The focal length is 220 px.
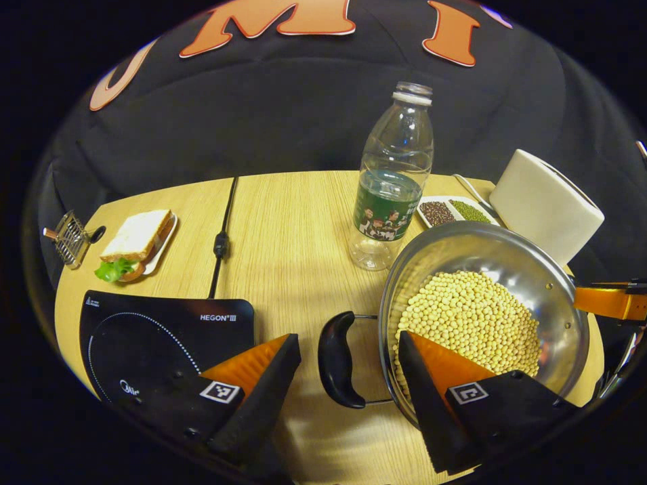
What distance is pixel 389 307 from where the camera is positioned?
143 millimetres

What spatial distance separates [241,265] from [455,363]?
26.0 cm

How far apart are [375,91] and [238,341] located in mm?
479

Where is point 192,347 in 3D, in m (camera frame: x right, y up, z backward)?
(-0.115, -0.100, -0.140)

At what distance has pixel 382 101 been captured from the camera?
331 millimetres

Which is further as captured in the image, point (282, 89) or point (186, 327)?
point (282, 89)

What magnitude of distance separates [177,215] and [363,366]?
1.347ft

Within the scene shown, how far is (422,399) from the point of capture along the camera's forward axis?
7.3 cm

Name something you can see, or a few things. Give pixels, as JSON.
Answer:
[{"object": "cooktop", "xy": [150, 337]}]

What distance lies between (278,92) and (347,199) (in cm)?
27.5

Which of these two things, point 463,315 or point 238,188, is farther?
point 238,188

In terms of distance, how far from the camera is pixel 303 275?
10.36 inches

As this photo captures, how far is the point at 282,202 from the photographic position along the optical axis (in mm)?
368

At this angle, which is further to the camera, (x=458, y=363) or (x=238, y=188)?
(x=238, y=188)

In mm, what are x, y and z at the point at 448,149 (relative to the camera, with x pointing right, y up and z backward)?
(307, 269, -431)

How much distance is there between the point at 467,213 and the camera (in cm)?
34.7

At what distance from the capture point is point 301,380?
0.554 feet

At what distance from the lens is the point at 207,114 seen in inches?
12.56
